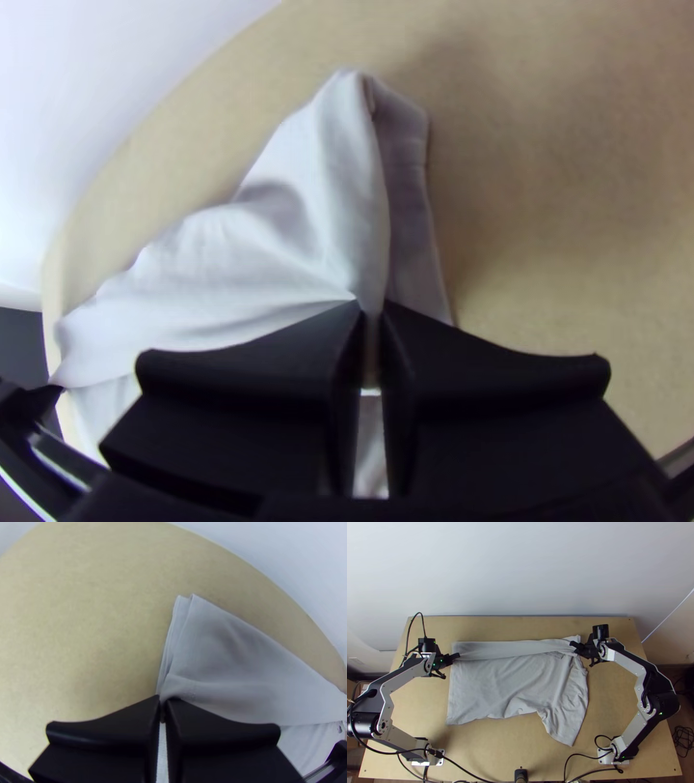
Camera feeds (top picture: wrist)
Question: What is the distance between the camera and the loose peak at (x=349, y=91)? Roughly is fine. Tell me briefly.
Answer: 116 millimetres or so.

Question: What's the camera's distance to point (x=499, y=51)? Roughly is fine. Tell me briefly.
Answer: Depth: 115 millimetres.

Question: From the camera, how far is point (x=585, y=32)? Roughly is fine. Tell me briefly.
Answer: 93 millimetres, roughly.

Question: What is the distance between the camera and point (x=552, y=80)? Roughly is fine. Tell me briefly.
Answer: 103 millimetres or so.

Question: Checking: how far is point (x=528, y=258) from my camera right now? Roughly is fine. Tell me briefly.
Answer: 107 millimetres from the camera.

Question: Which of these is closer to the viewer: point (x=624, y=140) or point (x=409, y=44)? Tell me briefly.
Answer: Looks like point (x=624, y=140).

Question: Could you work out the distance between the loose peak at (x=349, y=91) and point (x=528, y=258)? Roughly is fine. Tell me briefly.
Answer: 92 millimetres

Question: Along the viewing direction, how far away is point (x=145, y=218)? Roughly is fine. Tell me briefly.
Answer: Depth: 236 millimetres.

